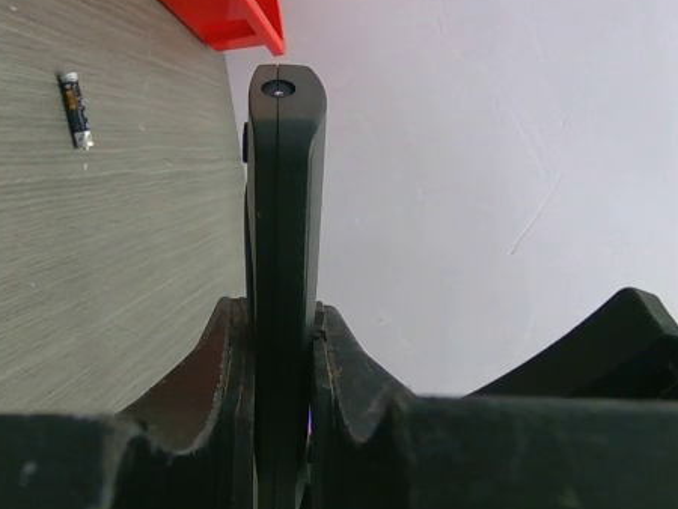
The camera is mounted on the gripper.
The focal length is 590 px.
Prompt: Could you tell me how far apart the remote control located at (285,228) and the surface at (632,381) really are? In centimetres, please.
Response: about 12.3 cm

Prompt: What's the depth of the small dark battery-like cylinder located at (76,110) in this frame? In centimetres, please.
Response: about 31.9 cm

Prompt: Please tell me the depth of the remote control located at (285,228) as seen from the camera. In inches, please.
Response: about 3.9 in

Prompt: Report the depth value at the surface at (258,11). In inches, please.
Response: about 19.8 in

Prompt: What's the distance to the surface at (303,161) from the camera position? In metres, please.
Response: about 0.094 m

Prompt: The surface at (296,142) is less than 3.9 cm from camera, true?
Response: no

